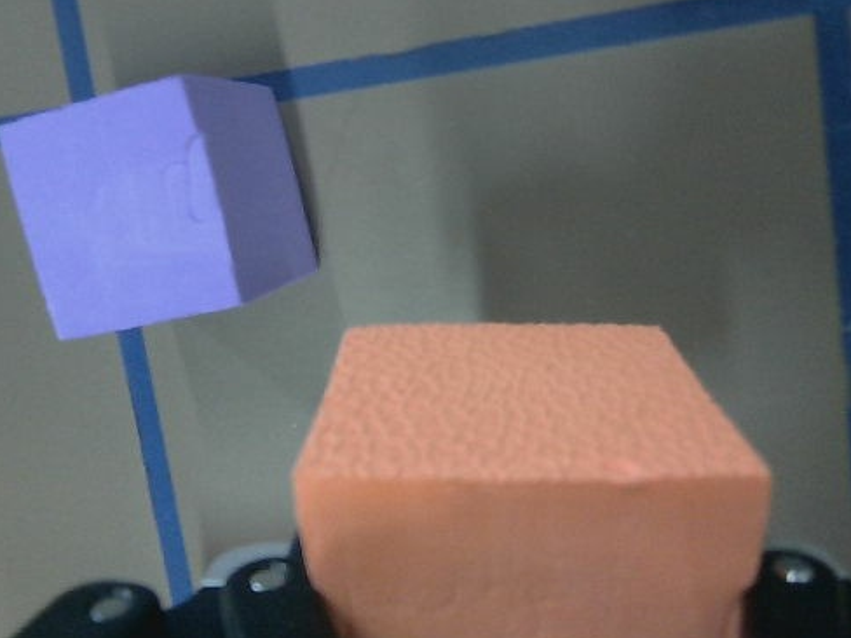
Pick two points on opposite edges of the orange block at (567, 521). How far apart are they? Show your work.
Real size ≈ 5.7 cm
Opposite edges: (299, 521), (764, 521)
Size in pixels = 764 - 299 = 465 px
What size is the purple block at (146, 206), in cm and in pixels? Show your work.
Real size ≈ 7.9 cm
Opposite edges: (29, 238), (291, 167)
Size in pixels = √((291 - 29)² + (238 - 167)²) = 271 px
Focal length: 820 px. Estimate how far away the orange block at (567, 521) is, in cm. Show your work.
Distance from the camera = focal length × real size / size in pixels = 820 × 5.7 / 465 = 10.1 cm
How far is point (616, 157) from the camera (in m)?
0.249
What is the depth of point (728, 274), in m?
0.248
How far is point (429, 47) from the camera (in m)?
0.254
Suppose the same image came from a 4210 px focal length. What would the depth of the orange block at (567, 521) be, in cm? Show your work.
Distance from the camera = focal length × real size / size in pixels = 4210 × 5.7 / 465 = 51.6 cm
